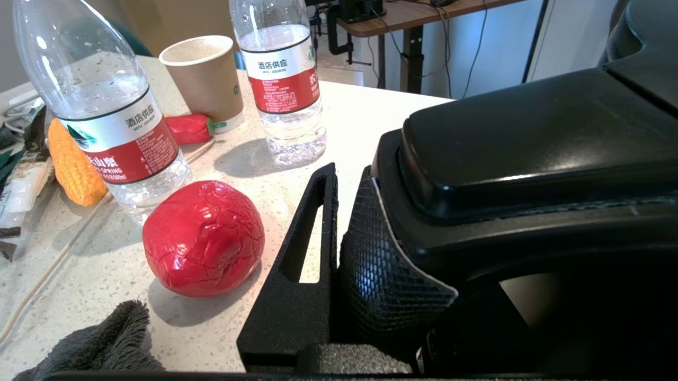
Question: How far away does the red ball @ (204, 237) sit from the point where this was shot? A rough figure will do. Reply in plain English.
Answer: It's roughly 21 centimetres from the lens.

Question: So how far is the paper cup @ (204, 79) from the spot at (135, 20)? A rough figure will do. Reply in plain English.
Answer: Straight line: 204 centimetres.

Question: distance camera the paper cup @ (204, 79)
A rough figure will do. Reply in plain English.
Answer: The paper cup @ (204, 79) sits about 37 centimetres away.

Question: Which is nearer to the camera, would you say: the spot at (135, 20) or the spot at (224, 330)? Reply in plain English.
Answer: The nearer one is the spot at (224, 330).

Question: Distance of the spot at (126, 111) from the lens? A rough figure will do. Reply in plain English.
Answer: 23 centimetres, roughly.

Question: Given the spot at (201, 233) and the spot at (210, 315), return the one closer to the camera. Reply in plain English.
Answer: The spot at (201, 233) is nearer.

